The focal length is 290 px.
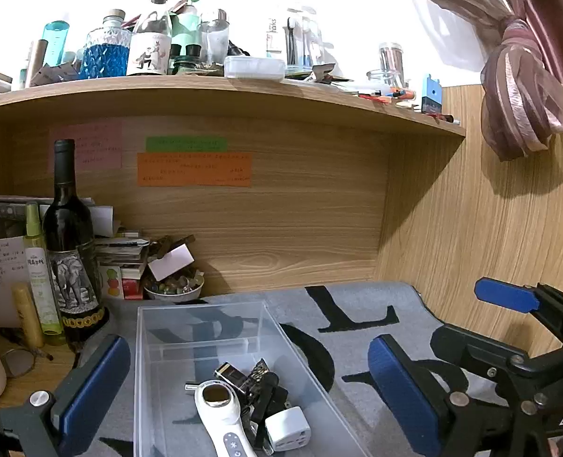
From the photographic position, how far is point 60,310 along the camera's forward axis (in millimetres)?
289

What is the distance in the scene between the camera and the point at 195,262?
0.54 meters

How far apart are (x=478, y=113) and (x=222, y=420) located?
1.850ft

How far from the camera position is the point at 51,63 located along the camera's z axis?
0.26 metres

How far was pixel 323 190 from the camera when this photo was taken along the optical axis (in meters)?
0.59

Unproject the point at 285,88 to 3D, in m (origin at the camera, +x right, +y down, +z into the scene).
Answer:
(0.008, -0.160, 0.302)

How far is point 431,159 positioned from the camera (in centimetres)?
50.3

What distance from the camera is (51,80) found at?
22.8 cm

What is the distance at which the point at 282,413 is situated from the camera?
9.07 inches

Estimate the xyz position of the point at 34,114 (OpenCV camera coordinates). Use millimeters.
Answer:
(-334, -173, 269)

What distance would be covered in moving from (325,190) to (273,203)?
0.11 m

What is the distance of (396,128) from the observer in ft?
1.58

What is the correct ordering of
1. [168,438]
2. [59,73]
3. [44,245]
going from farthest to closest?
[44,245], [59,73], [168,438]

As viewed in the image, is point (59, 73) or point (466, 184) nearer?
point (59, 73)

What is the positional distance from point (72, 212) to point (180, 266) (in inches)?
8.11

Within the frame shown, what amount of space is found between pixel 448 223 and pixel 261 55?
0.45 m

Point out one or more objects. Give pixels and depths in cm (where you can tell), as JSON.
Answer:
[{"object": "white plug", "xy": [290, 431], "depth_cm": 21.1}, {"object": "white wand", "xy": [233, 440], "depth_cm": 20.2}, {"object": "clear bin", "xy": [156, 422]}, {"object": "wine bottle", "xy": [69, 243], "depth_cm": 28.0}]

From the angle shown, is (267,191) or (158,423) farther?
(267,191)
